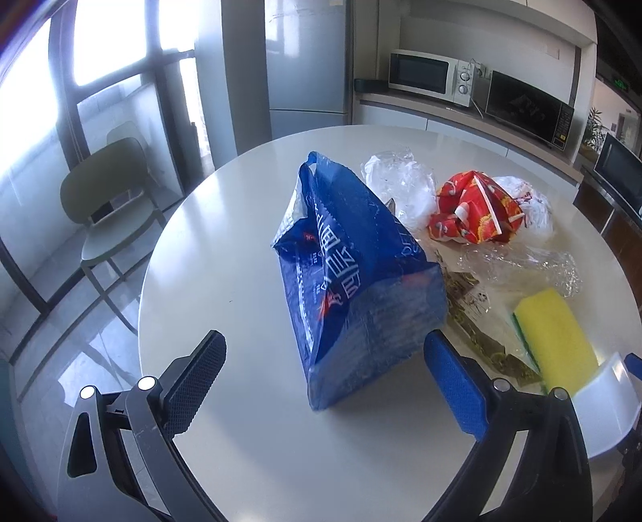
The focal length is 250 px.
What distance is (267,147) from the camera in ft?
1.377

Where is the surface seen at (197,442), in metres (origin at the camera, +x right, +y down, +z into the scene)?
(-0.076, 0.105, 0.103)

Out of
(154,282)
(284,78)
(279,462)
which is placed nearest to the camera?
(279,462)

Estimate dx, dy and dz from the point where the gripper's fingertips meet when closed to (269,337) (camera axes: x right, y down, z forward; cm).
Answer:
(-3.7, 1.4, 2.8)

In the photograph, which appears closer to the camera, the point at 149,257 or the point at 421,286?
the point at 421,286

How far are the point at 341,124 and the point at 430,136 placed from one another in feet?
2.330

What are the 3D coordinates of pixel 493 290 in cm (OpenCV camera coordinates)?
(13.8, 2.1, 16.8)

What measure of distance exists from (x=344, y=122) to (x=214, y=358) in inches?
48.86

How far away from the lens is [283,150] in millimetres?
406

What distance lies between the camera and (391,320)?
0.375 ft

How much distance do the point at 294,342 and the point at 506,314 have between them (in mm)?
165

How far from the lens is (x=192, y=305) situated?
174 mm

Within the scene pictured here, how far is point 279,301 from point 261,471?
0.393 ft

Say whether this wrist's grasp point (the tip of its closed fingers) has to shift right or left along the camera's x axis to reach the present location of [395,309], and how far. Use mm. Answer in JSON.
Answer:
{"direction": "right", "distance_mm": 34}

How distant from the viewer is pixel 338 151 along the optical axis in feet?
1.302

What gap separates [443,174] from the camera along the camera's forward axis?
13.65 inches

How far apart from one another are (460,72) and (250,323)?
1263mm

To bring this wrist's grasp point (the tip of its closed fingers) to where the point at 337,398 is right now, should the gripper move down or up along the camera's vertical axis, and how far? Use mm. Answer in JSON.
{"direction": "down", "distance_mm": 39}

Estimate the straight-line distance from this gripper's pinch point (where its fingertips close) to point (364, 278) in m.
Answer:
0.045

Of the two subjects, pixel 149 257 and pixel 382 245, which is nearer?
pixel 382 245

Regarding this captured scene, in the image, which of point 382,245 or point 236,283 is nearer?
point 382,245

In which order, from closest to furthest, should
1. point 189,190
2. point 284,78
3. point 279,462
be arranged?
1. point 279,462
2. point 284,78
3. point 189,190

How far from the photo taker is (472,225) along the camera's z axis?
176mm

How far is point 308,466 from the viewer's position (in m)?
0.100

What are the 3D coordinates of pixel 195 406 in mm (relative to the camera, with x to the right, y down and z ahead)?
(-50, 55, 74)

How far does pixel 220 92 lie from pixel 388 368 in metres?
1.613

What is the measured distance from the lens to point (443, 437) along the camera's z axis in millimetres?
107
